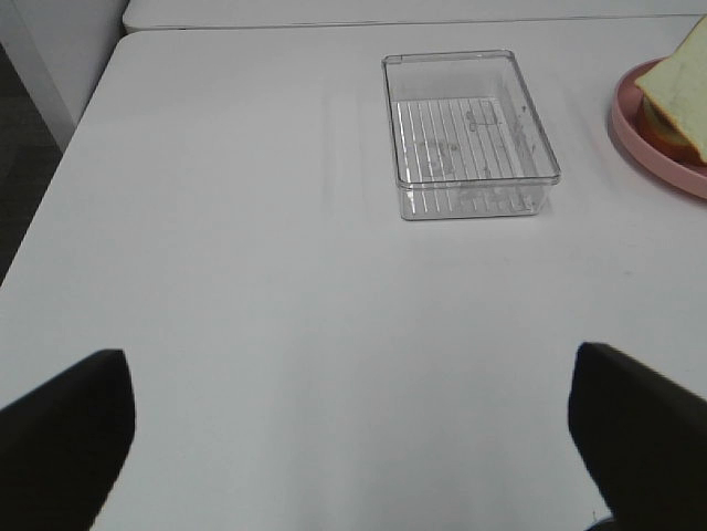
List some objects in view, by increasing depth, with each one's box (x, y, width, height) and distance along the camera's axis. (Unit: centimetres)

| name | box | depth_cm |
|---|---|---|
| bread slice | [635, 17, 72, 148] | 50.9 |
| bread slice | [635, 97, 69, 69] | 51.5 |
| clear plastic basket | [382, 50, 178, 170] | 55.0 |
| pink plate | [611, 60, 96, 139] | 55.9 |

